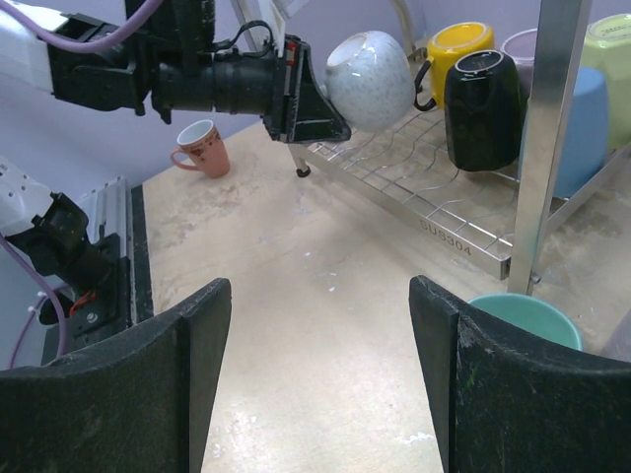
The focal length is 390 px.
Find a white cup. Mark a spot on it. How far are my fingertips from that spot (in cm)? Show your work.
Where the fingertips would meet: pixel (319, 282), depth: about 15.0 cm
White cup: pixel (369, 83), depth: about 40.1 cm
Forward = object depth - fingertip depth = 40.1 - 15.0 = 25.1 cm
Right of the fingertips: about 5.0 cm
Down from the fingertips: about -18.1 cm
Distance = sqrt(forward^2 + right^2 + down^2) = sqrt(25.1^2 + 5.0^2 + (-18.1)^2) = 31.3 cm
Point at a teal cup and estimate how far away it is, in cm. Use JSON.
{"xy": [526, 312], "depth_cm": 32.3}
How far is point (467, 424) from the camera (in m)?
0.090
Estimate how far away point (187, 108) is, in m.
0.376
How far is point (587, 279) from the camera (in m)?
0.376
